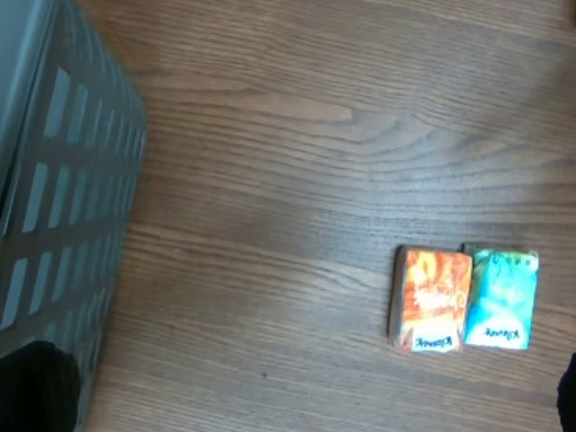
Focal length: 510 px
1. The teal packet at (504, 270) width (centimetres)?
4.7
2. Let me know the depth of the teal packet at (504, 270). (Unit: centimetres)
37.7
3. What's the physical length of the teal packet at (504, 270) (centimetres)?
7.2
